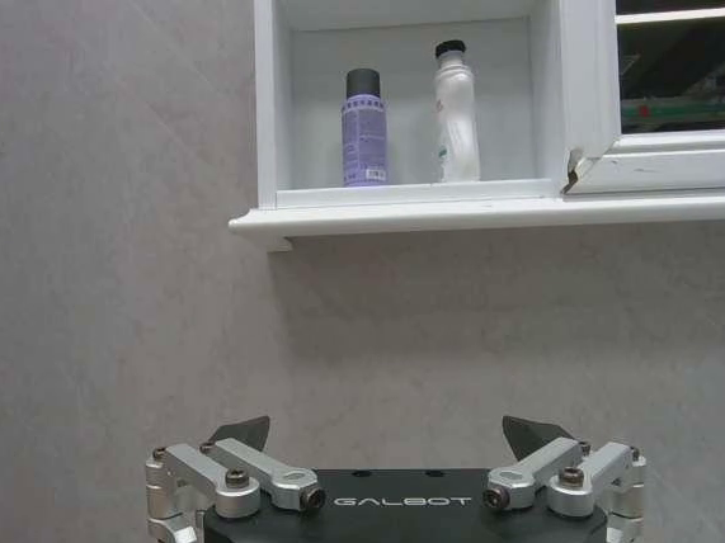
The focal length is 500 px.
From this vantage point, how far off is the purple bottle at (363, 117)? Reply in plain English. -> The purple bottle at (363, 117) is at a depth of 47.4 cm.
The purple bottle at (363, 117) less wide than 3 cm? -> Nope.
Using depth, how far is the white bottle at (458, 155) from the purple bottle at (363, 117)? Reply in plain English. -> A straight line from the white bottle at (458, 155) to the purple bottle at (363, 117) would be 9.8 cm long.
